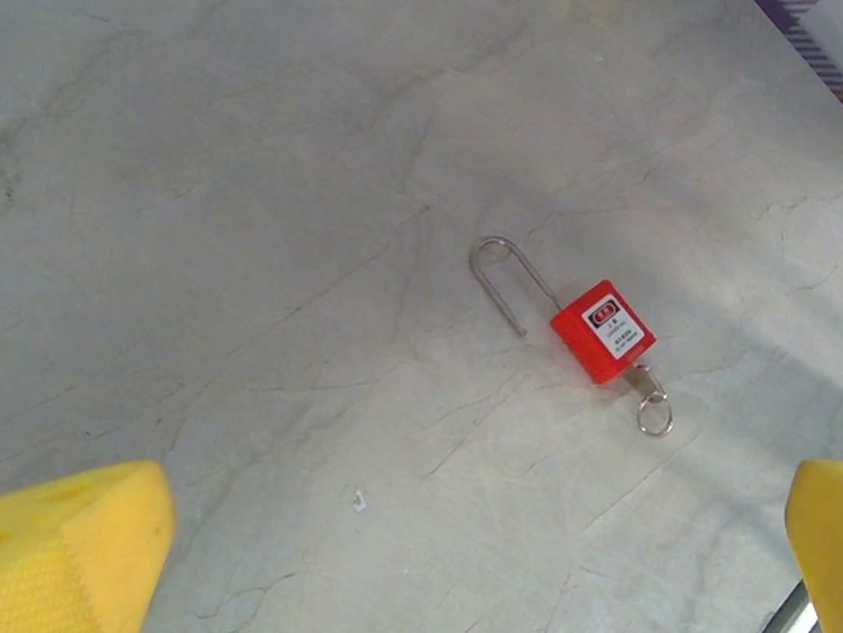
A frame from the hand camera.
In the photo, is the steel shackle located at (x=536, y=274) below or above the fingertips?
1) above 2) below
1

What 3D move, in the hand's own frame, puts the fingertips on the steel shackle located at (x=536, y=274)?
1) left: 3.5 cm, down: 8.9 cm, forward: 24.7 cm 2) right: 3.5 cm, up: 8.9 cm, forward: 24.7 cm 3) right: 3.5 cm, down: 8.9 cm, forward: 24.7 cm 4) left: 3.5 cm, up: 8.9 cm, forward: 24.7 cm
3

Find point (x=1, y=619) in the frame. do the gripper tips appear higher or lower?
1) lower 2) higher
2

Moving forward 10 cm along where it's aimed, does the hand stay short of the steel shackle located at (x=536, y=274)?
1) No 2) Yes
2

